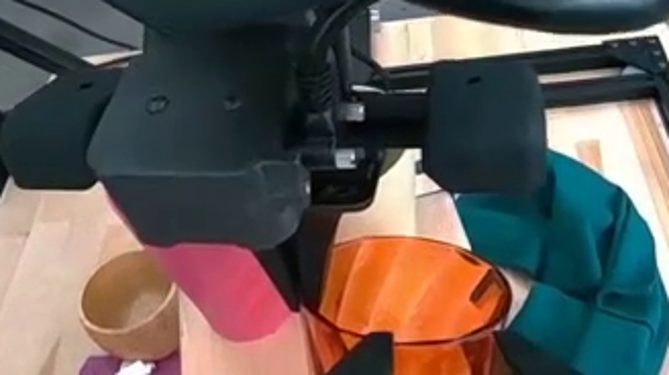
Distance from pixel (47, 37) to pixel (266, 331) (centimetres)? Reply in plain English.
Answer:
Just about 44.4 centimetres.
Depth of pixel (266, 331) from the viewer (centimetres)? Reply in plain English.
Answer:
It's 41.0 centimetres away.
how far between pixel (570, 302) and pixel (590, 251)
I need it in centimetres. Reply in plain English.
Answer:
5.3 centimetres
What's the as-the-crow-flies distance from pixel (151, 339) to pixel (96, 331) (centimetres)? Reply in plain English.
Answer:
About 4.3 centimetres, straight-line.
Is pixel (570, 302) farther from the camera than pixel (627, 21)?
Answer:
Yes
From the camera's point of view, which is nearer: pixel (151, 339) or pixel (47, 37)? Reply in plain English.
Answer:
The closer one is pixel (151, 339).
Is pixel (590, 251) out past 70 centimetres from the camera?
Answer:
No
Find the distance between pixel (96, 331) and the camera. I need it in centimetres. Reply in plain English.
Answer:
Pixel (96, 331) sits about 54.4 centimetres away.
